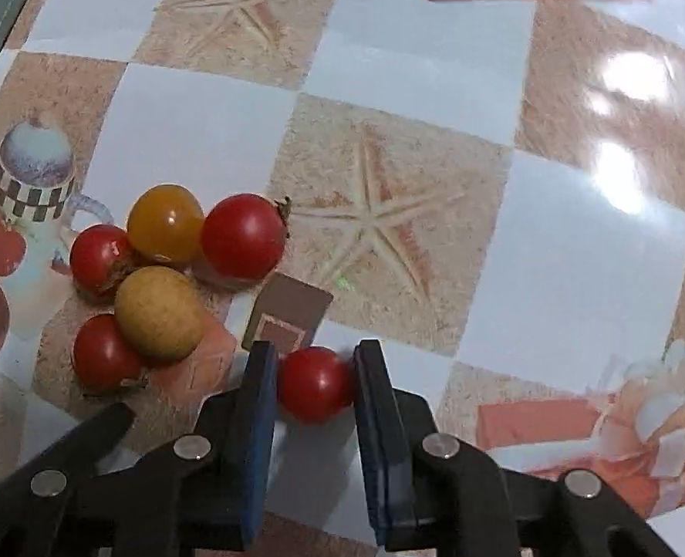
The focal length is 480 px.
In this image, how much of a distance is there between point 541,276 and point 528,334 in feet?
0.055

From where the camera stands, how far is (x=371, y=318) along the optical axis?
134 mm

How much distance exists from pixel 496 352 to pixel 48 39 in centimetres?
20.5

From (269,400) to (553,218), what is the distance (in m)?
0.093

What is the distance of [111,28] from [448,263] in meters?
0.149

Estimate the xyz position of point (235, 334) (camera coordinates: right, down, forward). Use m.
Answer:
(-0.031, 0.017, 0.138)

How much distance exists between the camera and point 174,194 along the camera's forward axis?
12.5 centimetres

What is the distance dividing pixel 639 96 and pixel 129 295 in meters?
0.170

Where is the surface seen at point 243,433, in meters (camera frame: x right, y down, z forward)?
(-0.019, 0.030, 0.087)

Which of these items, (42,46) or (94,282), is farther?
(42,46)

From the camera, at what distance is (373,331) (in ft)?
0.437

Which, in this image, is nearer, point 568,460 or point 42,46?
point 568,460

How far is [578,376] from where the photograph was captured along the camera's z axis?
126mm

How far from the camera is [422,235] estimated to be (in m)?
0.133

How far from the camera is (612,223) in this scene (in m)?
0.126

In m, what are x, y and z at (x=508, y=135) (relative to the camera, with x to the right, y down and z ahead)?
(0.050, -0.042, 0.131)

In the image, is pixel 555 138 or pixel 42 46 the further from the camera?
pixel 42 46

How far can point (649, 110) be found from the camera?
0.414 ft

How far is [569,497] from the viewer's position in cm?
6.8

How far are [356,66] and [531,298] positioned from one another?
0.286 feet

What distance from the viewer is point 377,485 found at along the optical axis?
0.257 feet
